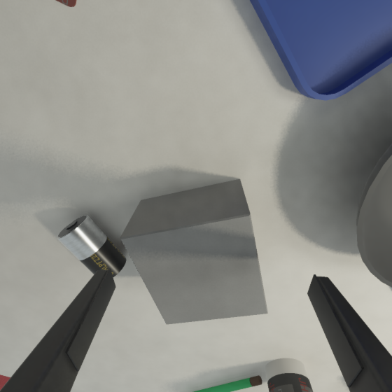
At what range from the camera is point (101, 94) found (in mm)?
134

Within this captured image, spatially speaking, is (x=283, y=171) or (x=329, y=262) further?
(x=329, y=262)

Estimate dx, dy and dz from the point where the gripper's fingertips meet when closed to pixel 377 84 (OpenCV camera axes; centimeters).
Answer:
(9.5, -10.5, 1.3)

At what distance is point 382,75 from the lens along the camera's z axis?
12.1cm

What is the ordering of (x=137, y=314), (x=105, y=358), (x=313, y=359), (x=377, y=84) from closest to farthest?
(x=377, y=84) < (x=137, y=314) < (x=313, y=359) < (x=105, y=358)

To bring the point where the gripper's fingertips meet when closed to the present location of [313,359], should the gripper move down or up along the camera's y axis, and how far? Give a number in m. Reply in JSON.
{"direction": "down", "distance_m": 0.151}

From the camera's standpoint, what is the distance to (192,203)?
0.465ft

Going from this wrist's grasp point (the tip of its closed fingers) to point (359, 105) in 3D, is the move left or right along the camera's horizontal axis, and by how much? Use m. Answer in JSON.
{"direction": "right", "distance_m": 0.089}

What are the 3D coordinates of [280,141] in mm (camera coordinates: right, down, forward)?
(55, -35, 141)

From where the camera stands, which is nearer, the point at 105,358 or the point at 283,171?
the point at 283,171

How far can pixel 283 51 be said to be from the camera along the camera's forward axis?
4.32 inches

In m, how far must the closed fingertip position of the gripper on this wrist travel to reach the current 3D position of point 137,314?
0.168

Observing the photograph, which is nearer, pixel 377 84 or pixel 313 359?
pixel 377 84

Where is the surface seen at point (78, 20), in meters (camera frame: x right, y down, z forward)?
(-0.063, -0.093, 0.117)

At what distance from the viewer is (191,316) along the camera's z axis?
0.159 meters

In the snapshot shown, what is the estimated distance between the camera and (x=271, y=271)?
0.645 feet

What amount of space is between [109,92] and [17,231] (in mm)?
149

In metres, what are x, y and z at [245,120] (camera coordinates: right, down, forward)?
(0.031, -0.047, 0.137)

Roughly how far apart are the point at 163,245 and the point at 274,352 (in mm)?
230

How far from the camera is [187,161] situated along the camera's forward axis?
5.95 inches

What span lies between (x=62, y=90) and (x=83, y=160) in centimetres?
4.5

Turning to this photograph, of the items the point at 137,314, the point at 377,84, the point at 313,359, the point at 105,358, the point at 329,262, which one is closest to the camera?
the point at 377,84

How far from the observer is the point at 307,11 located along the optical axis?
108 mm

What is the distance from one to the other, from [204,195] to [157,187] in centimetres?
3.8

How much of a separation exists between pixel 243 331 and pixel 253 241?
172 millimetres

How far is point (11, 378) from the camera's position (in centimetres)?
6.7

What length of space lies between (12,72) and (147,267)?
142 millimetres
